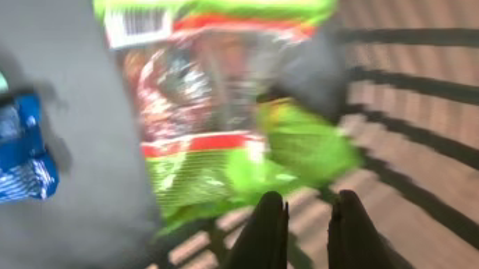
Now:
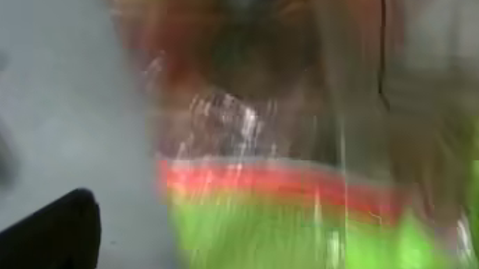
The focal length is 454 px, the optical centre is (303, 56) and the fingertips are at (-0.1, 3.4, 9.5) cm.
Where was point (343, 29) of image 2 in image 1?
[219, 73]
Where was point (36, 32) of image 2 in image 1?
[83, 90]
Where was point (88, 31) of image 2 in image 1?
[107, 88]
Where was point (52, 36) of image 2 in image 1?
[90, 92]
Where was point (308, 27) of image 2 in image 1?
[205, 72]
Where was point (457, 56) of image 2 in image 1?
[265, 78]
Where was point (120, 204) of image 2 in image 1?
[123, 176]
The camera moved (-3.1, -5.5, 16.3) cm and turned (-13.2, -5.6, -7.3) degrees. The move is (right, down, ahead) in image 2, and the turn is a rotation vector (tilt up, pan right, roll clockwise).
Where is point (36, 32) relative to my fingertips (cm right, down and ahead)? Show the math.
In image 1: (83, 90)
Lens distortion: small
With the camera's turn undone = (83, 90) rotated by (13.2, 5.6, 7.3) degrees = (137, -39)
Shift in x = 137 − 36 = 101 px
Pixels from centre = 137 − 303 = -166 px
Depth = (focal length × move right − pixels from centre × move ahead) ÷ shift = (454 × (-3.1) − (-166) × 16.3) ÷ 101 = (-1407.4 − (-2705.8)) ÷ 101 = 1298.4 ÷ 101 = 12.9 cm
Right of the camera = (x − centre x) × depth ÷ focal length = (36 − 303) × 12.9 ÷ 454 = -7.6 cm
Down from the camera = (y − centre y) × depth ÷ focal length = (32 − 56) × 12.9 ÷ 454 = -0.7 cm
From the fingertips = (right, down, depth) − fingertips = (-7.6, -0.7, 12.9) − (-0.1, 3.4, 9.5) = (-7.5, -4.1, 3.4) cm
Would the fingertips close on that exact spot? no
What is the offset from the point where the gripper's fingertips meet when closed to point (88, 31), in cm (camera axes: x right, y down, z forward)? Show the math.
In image 1: (107, 88)
Lens distortion: small
With the camera's turn undone = (107, 88) rotated by (13.2, 5.6, 7.3) degrees = (159, -38)
Shift in x = 159 − 88 = 71 px
Pixels from centre = 159 − 303 = -144 px
Depth = (focal length × move right − pixels from centre × move ahead) ÷ shift = (454 × (-3.1) − (-144) × 16.3) ÷ 71 = (-1407.4 − (-2347.2)) ÷ 71 = 939.8 ÷ 71 = 13.2 cm
Right of the camera = (x − centre x) × depth ÷ focal length = (88 − 303) × 13.2 ÷ 454 = -6.3 cm
Down from the camera = (y − centre y) × depth ÷ focal length = (31 − 56) × 13.2 ÷ 454 = -0.7 cm
From the fingertips = (right, down, depth) − fingertips = (-6.3, -0.7, 13.2) − (-0.1, 3.4, 9.5) = (-6.2, -4.1, 3.7) cm
Would the fingertips close on that exact spot? no
